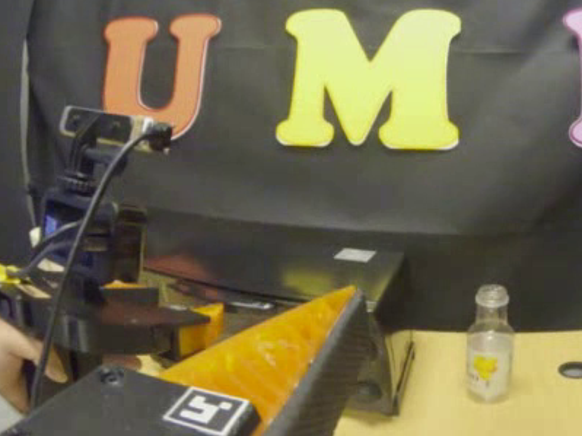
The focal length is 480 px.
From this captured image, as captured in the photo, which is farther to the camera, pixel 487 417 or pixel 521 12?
pixel 521 12

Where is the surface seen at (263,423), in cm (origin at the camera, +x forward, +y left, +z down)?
(9.2, 1.0, 4.9)

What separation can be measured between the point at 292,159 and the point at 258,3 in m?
0.38

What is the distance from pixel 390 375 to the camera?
0.53 m

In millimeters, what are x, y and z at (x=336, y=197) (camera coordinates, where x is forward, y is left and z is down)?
(923, -89, -46)

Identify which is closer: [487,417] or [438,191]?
[487,417]

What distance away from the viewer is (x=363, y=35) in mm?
856

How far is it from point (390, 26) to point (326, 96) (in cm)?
20.4

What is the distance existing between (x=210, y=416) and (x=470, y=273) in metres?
0.85

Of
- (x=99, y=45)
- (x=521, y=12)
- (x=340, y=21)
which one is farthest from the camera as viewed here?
(x=99, y=45)

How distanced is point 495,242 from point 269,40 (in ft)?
2.13

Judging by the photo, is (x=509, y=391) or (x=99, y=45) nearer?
(x=509, y=391)

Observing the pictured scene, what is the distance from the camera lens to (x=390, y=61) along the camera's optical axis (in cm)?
84.3

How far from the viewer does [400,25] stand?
824 millimetres

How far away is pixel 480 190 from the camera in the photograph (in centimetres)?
82.4

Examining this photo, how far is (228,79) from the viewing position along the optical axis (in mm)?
957

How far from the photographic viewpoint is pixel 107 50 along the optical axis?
1.06 metres

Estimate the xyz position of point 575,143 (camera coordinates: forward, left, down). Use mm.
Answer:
(742, -522, -144)

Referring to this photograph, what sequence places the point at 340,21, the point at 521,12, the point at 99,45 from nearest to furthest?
the point at 521,12, the point at 340,21, the point at 99,45

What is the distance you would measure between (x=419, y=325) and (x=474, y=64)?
23.64 inches

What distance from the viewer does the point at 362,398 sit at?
53.5 cm

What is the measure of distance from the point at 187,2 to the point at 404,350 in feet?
2.97

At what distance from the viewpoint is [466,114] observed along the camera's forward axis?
31.85 inches
